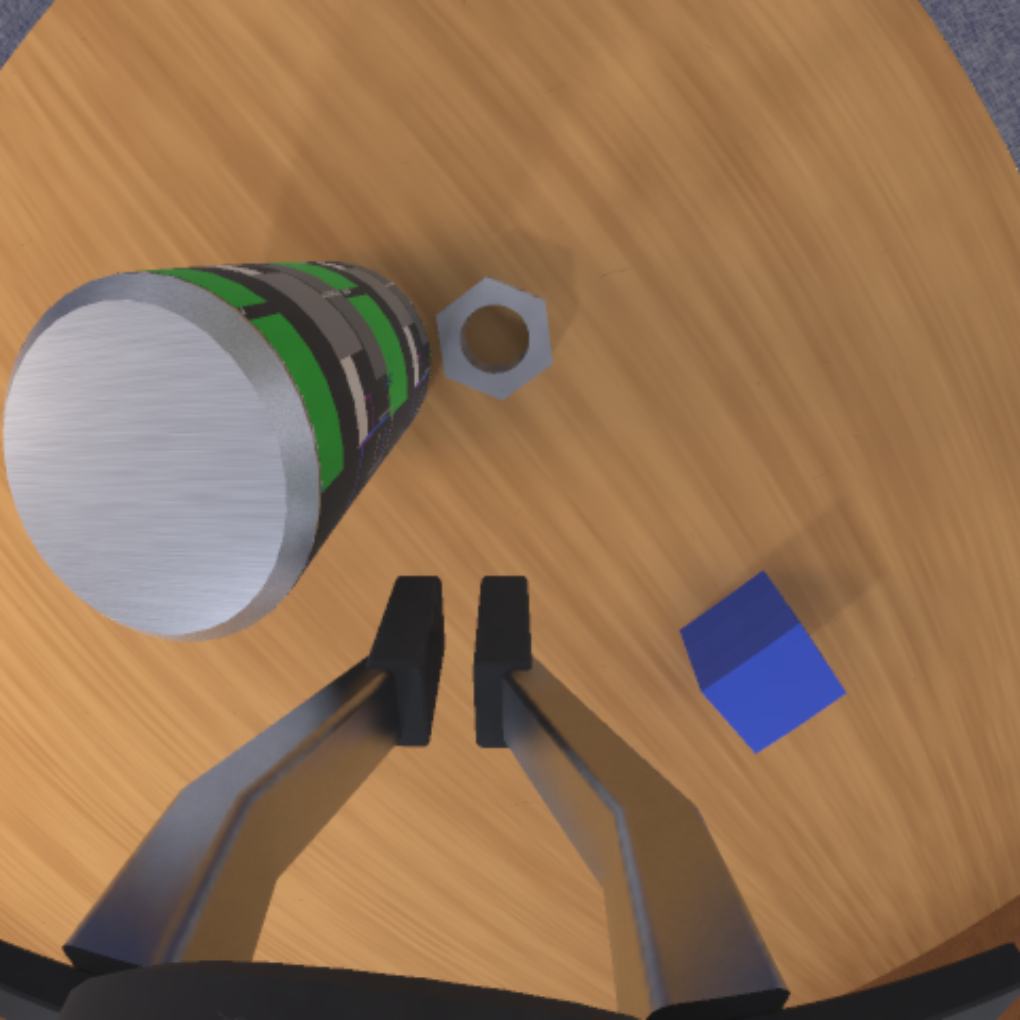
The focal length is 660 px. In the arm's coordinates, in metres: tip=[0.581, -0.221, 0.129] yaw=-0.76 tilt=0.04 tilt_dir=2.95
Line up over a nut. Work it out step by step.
Nut: at (491, 372)
Spot straight below the gripper: (492, 468)
Gap right in the picture ~ 0.002 m
Gap up in the picture ~ 0.035 m
Picture right, in the arm's axes = (cos(yaw), sin(yaw)) = (cos(-0.76), sin(-0.76)) = (0.725, -0.689)
Picture up, in the arm's axes = (-sin(yaw), cos(yaw)) = (0.689, 0.725)
Move = gap right * picture right + gap up * picture up = 0.002 * (0.725, -0.689) + 0.035 * (0.689, 0.725) = (0.026, 0.024) m
Goal = tip + move = (0.581, -0.221) + (0.026, 0.024) = (0.607, -0.197) m
Distance to move = sqrt(0.026**2 + 0.024**2) = 0.035 m
Lined up already (within 0.02 m)? 0.035 >= 0.02, so no
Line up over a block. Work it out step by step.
Block: at (759, 664)
Spot straight below the gripper: (492, 468)
Gap right in the picture ~ 0.088 m
Gap up in the picture ~ -0.053 m
Picture right, in the arm's axes = (cos(yaw), sin(yaw)) = (cos(-0.76), sin(-0.76)) = (0.725, -0.689)
Picture up, in the arm's axes = (-sin(yaw), cos(yaw)) = (0.689, 0.725)
Move = gap right * picture right + gap up * picture up = 0.088 * (0.725, -0.689) + (-0.053) * (0.689, 0.725) = (0.027, -0.099) m
Goal = tip + move = (0.581, -0.221) + (0.027, -0.099) = (0.608, -0.320) m
Distance to move = sqrt(0.027**2 + (-0.099)**2) = 0.103 m
Lined up already (within 0.02 m)? 0.103 >= 0.02, so no
